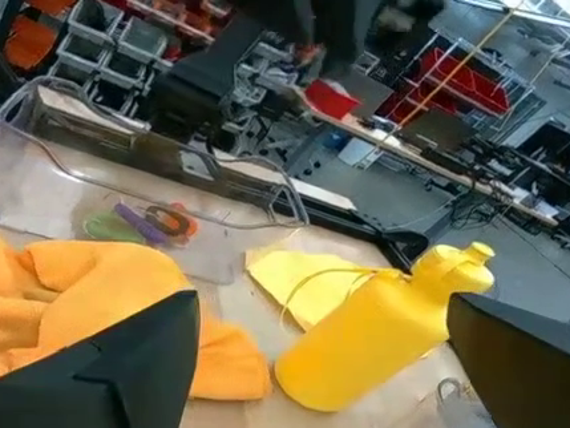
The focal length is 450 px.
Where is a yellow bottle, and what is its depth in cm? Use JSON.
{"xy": [383, 327], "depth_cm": 33.0}
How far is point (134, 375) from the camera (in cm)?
7.1
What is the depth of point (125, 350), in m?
0.073
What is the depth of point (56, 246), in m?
0.341
